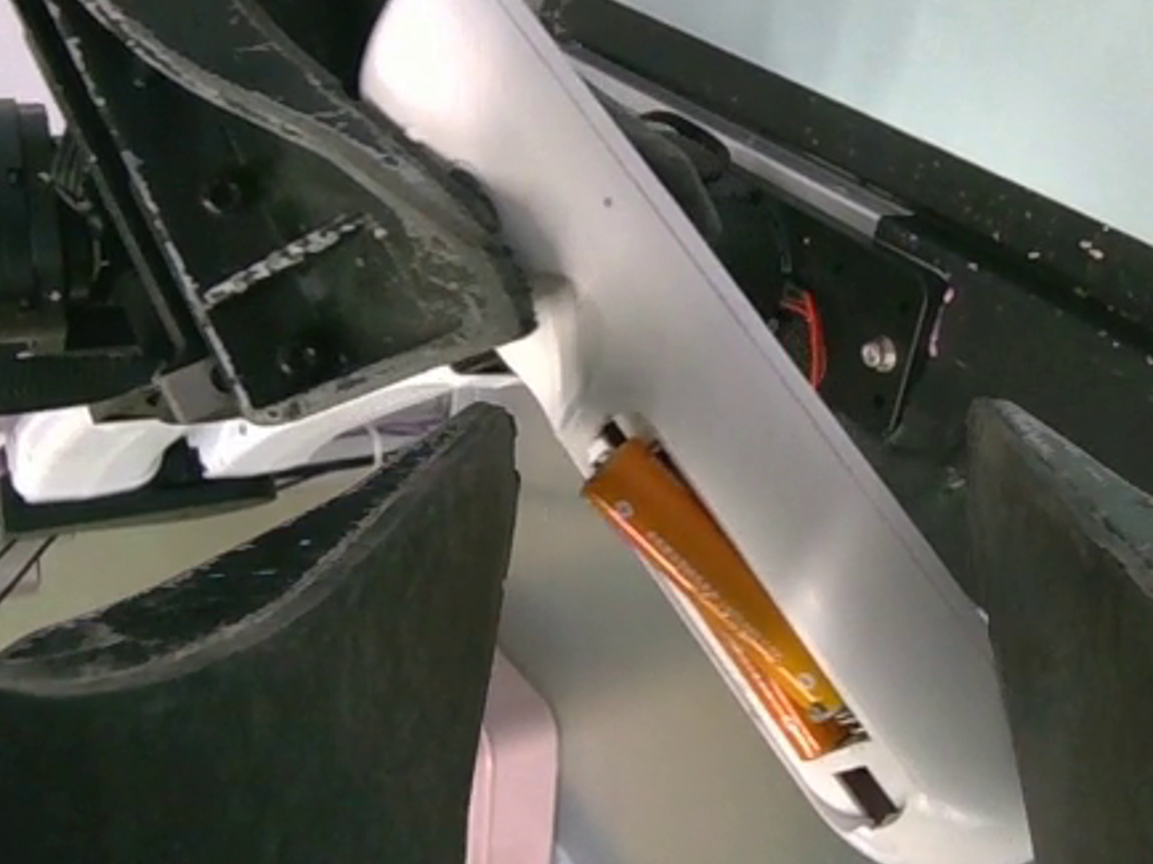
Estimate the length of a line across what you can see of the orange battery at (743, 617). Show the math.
Real size ≈ 4.7 cm
Edge pixels: (608, 456), (848, 741)
Apparent size = √((848 - 608)² + (741 - 456)²) = 373 px
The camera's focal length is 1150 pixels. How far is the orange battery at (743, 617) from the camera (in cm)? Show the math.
Depth = focal length × real size / apparent size = 1150 × 4.7 / 373 = 14.5 cm
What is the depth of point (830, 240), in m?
0.468
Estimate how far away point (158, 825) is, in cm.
6.0
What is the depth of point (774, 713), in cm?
15.1
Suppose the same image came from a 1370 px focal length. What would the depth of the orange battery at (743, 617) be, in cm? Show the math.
Depth = focal length × real size / apparent size = 1370 × 4.7 / 373 = 17.3 cm
